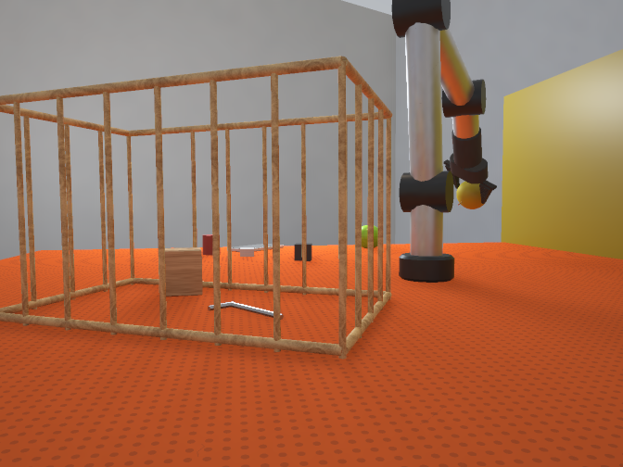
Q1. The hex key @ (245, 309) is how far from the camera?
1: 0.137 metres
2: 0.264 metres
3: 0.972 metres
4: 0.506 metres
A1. 4

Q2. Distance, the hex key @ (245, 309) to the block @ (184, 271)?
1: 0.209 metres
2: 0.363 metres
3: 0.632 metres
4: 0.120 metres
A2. 4

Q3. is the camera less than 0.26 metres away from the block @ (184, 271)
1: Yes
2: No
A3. 2

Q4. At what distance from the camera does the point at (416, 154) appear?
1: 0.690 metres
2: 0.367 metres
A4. 1

